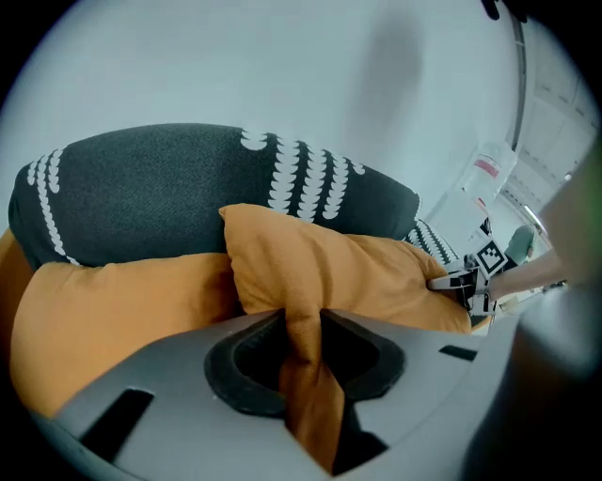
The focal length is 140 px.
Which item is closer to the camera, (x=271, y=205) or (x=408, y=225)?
(x=271, y=205)

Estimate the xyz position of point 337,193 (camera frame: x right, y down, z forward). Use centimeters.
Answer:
(8.6, -10.9, 33.2)

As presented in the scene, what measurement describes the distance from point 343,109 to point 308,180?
0.203m

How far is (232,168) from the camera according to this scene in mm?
219

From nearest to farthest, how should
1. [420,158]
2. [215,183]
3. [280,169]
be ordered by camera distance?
[215,183] < [280,169] < [420,158]

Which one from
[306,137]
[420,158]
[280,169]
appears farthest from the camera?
[420,158]

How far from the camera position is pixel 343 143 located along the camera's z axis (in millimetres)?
322

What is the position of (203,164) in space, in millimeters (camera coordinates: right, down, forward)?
(-165, -125, 196)

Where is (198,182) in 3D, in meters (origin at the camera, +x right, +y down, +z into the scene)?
(-0.176, -0.096, 0.204)

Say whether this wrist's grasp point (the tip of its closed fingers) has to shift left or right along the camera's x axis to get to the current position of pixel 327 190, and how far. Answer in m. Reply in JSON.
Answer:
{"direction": "right", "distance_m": 0.053}

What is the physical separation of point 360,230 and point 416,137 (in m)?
0.411

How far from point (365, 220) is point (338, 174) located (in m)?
0.184

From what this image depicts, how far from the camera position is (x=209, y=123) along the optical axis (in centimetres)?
19.6

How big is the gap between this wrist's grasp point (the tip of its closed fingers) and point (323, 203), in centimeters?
26.1

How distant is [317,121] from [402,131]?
30.5 centimetres

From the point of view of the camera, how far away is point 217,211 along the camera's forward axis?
23.9 centimetres

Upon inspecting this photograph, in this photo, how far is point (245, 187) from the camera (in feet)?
0.795

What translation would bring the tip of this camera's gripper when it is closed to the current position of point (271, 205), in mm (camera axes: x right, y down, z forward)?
(-69, -121, 169)

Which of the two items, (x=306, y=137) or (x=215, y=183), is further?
(x=306, y=137)

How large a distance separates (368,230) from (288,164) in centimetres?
33.7

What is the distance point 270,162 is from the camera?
24.2 centimetres

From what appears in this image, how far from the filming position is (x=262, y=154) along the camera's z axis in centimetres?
23.1

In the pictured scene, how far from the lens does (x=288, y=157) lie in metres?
0.252

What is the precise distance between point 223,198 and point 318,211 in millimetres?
207

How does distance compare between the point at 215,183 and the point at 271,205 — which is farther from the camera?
the point at 271,205

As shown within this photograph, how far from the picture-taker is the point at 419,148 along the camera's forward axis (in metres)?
0.399
